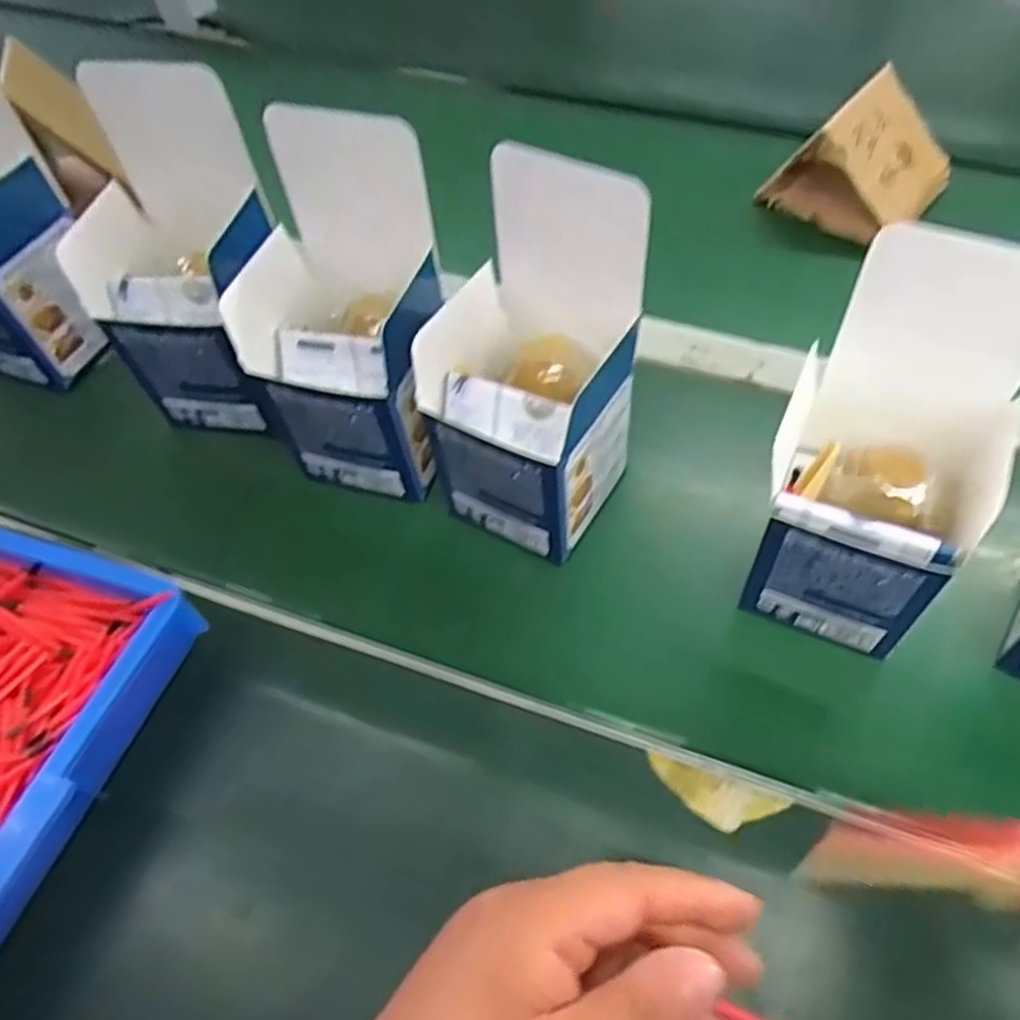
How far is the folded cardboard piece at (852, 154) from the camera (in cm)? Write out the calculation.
Opposite edges: (754, 201), (893, 65)
Physical size ~ 14.7 cm
Size in the image = sqrt((893 - 754)**2 + (201 - 65)**2) = 194 px
Focal length ~ 740 px
Depth = focal length * physical size / size in the image = 740 * 14.7 / 194 = 56.1 cm
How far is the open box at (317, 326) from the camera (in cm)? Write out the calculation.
Opposite edges: (343, 110), (322, 482)
Physical size ~ 20.2 cm
Size in the image = sqrt((343 - 322)**2 + (482 - 110)**2) = 373 px
Depth = focal length * physical size / size in the image = 740 * 20.2 / 373 = 40.1 cm
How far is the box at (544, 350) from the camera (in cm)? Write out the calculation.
Opposite edges: (544, 151), (506, 541)
Physical size ~ 20.0 cm
Size in the image = sqrt((544 - 506)**2 + (541 - 151)**2) = 392 px
Depth = focal length * physical size / size in the image = 740 * 20.0 / 392 = 37.8 cm
